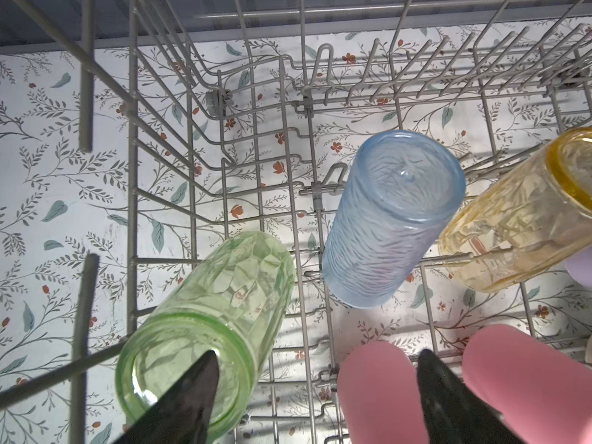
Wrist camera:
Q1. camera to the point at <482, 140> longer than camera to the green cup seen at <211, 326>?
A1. Yes

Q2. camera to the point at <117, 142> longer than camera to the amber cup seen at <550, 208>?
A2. Yes

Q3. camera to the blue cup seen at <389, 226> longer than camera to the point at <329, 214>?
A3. No

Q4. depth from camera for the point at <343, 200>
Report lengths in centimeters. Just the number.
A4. 16.3

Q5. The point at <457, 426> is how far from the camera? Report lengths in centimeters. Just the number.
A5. 6.6

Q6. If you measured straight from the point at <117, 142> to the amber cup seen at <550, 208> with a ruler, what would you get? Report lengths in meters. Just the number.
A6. 0.447

